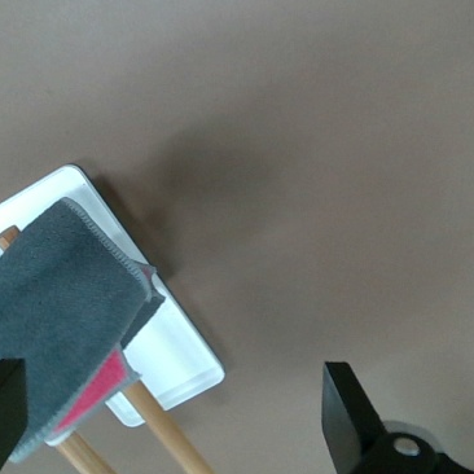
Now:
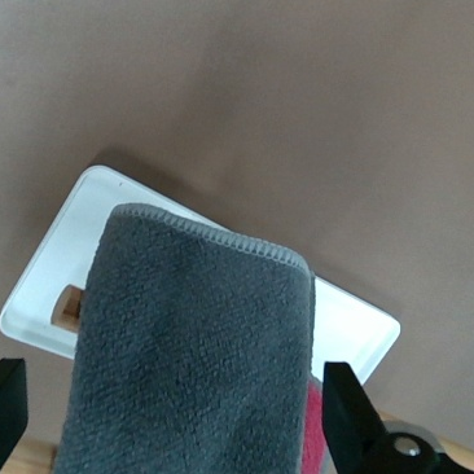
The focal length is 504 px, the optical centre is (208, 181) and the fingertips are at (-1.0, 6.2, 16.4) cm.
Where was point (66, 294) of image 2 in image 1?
[10, 229]
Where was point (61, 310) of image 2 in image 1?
[3, 236]
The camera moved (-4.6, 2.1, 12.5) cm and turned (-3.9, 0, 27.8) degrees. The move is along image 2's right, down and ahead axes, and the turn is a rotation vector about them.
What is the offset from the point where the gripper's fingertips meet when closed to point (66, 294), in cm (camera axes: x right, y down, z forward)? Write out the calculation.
Same point in image 1: (10, 229)
Lens distortion: small, but the shift is too small to rely on once the turn is undone
Estimated depth ≈ 17.2 cm
Right of the camera = (x - centre x) · depth / focal length = (66 - 208) · 17.2 / 504 = -4.8 cm
Down from the camera = (y - centre y) · depth / focal length = (294 - 181) · 17.2 / 504 = 3.9 cm
Offset = (right, down, depth) - fingertips = (-4.8, 3.9, 17.2) - (-1.0, 6.2, 16.4) = (-3.8, -2.3, 0.8) cm
Between the fingers? no
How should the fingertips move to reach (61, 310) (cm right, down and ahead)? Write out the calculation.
Same point in image 1: (3, 236)
Lens distortion: small, but the shift is too small to rely on once the turn is undone
Estimated depth ≈ 16.9 cm
Right of the camera = (x - centre x) · depth / focal length = (61 - 208) · 16.9 / 504 = -4.9 cm
Down from the camera = (y - centre y) · depth / focal length = (310 - 181) · 16.9 / 504 = 4.3 cm
Offset = (right, down, depth) - fingertips = (-4.9, 4.3, 16.9) - (-1.0, 6.2, 16.4) = (-3.9, -1.9, 0.5) cm
Between the fingers? no
